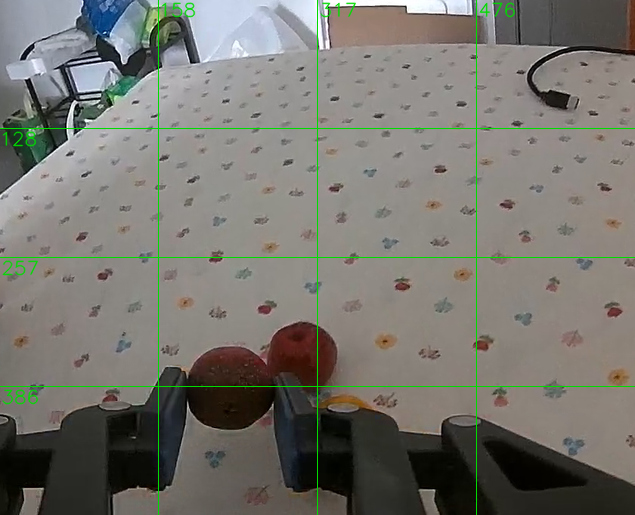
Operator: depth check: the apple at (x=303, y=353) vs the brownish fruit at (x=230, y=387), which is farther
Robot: The apple.
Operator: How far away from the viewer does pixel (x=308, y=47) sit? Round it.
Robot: 169 centimetres.
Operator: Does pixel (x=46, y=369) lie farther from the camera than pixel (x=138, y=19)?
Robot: No.
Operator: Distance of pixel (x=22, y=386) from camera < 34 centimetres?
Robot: Yes.
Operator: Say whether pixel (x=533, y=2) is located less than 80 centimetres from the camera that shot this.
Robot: No.
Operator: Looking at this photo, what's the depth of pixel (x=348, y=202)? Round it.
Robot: 29 centimetres.
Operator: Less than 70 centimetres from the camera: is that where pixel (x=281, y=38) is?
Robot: No.
